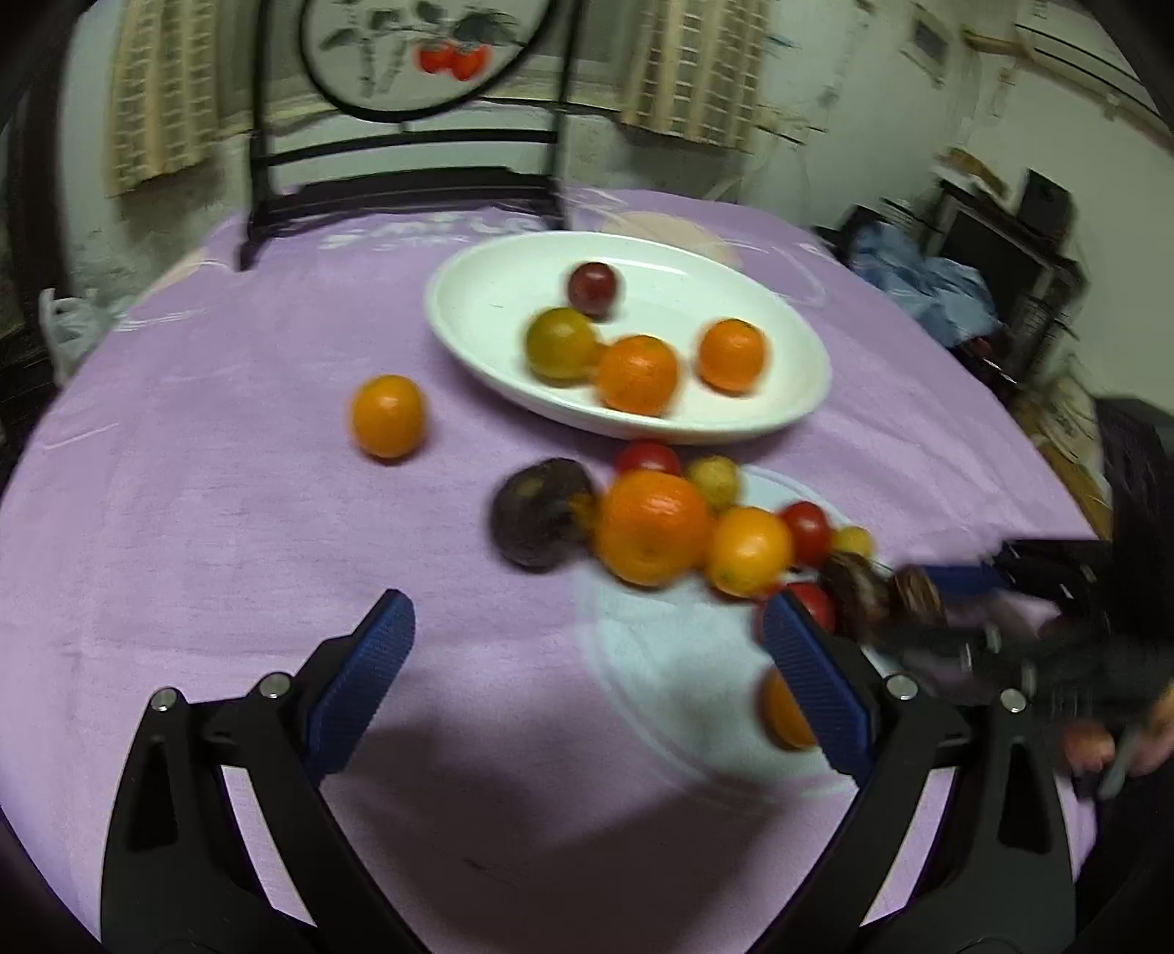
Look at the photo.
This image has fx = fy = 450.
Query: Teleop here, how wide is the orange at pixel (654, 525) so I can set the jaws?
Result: About 4.0 cm
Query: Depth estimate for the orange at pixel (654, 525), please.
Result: About 15.1 cm
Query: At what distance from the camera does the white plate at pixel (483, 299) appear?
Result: About 28.6 cm
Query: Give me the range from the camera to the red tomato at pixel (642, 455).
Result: About 18.6 cm
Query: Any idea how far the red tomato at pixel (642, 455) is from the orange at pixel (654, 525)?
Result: About 4.3 cm
